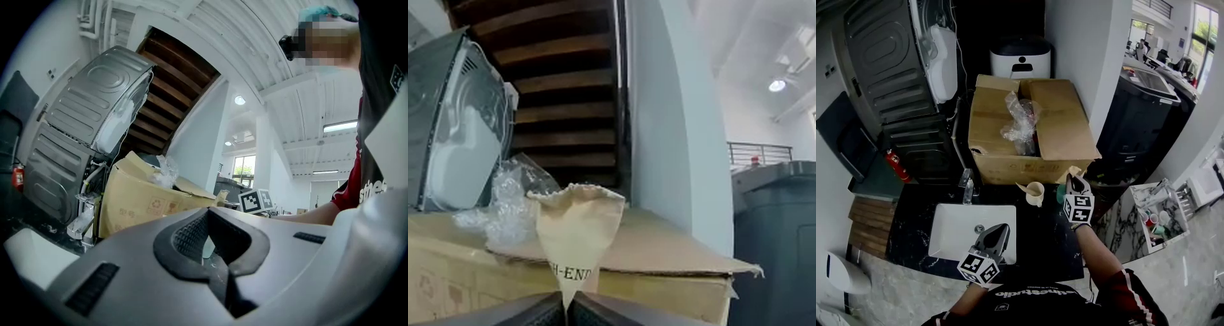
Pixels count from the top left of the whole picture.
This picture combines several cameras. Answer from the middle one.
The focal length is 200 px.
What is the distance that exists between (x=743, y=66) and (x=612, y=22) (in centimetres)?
325.8

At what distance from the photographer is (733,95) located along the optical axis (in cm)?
388.5

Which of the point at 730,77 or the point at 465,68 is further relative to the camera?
the point at 730,77

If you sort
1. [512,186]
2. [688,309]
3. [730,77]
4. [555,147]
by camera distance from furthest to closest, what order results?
1. [730,77]
2. [555,147]
3. [512,186]
4. [688,309]

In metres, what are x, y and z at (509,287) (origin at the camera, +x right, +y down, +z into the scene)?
(-0.095, 0.119, 0.156)

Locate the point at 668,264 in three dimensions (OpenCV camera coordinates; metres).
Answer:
(0.054, 0.091, 0.172)

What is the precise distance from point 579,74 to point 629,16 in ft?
2.13

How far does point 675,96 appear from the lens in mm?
542

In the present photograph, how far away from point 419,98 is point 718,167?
106.2 cm

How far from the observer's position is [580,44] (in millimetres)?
1433

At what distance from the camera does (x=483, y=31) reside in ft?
4.15

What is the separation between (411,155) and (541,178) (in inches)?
24.24

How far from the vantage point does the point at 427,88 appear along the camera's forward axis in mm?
618

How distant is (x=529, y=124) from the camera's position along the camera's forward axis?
1.81 m

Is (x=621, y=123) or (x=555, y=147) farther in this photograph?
(x=555, y=147)

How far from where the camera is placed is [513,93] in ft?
3.75

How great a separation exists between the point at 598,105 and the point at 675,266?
1.71m

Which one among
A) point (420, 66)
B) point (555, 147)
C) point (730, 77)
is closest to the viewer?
point (420, 66)

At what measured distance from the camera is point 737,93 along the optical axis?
12.593 ft

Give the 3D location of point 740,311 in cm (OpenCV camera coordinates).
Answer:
(40.8, 42.8, 48.5)

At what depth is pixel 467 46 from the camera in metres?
0.73

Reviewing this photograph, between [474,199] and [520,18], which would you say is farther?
[520,18]

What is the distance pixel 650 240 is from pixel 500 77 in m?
1.14
